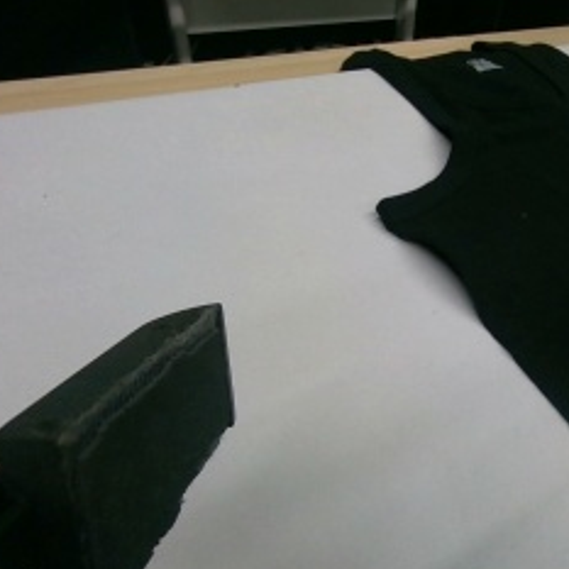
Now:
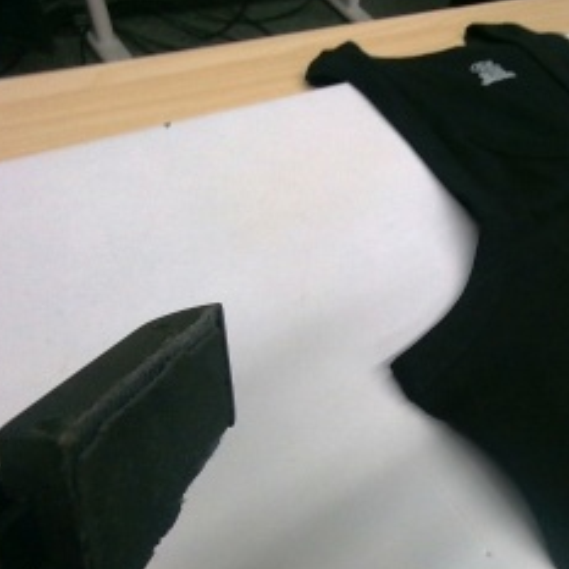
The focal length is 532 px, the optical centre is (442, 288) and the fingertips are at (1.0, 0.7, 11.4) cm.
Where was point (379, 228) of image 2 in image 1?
[381, 144]
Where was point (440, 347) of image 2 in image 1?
[414, 202]
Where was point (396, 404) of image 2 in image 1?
[379, 234]
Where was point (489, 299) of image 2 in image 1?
[456, 182]
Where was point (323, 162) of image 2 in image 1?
[346, 109]
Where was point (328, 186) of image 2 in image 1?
[347, 121]
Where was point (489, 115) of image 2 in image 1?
[476, 87]
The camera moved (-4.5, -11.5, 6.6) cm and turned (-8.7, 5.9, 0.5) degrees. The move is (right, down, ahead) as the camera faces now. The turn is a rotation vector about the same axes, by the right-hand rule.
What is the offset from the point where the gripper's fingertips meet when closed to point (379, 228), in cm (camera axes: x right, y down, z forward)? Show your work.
Match in image 1: (381, 144)
Lens distortion: small
Without the rotation = (381, 144) rotated by (8.7, -5.9, -0.5) degrees = (318, 50)
Parallax in y = 50 - 228 = -178 px
Pixels from centre = 50 - 288 = -238 px
Depth = (focal length * move down - pixels from centre * move ahead) / parallax = (532 * (-11.5) - (-238) * 6.6) / (-178) = (-6118 - (-1570.8)) / (-178) = -4547.2 / (-178) = 25.5 cm
Right of the camera = (x - centre x) * depth / focal length = (379 - 442) * 25.5 / 532 = -3.0 cm
Down from the camera = (y - centre y) * depth / focal length = (228 - 288) * 25.5 / 532 = -2.9 cm
From the fingertips = (right, down, depth) - fingertips = (-3.0, -2.9, 25.5) - (1.0, 0.7, 11.4) = (-4.0, -3.6, 14.1) cm
Between the fingers? no
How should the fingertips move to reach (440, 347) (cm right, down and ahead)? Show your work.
Match in image 1: (414, 202)
Lens distortion: small
Without the rotation = (414, 202) rotated by (8.7, -5.9, -0.5) degrees = (355, 115)
Parallax in y = 115 - 347 = -232 px
Pixels from centre = 115 - 288 = -173 px
Depth = (focal length * move down - pixels from centre * move ahead) / parallax = (532 * (-11.5) - (-173) * 6.6) / (-232) = (-6118 - (-1141.8)) / (-232) = -4976.2 / (-232) = 21.4 cm
Right of the camera = (x - centre x) * depth / focal length = (440 - 442) * 21.4 / 532 = -0.1 cm
Down from the camera = (y - centre y) * depth / focal length = (347 - 288) * 21.4 / 532 = 2.4 cm
From the fingertips = (right, down, depth) - fingertips = (-0.1, 2.4, 21.4) - (1.0, 0.7, 11.4) = (-1.1, 1.7, 10.0) cm
Between the fingers? no
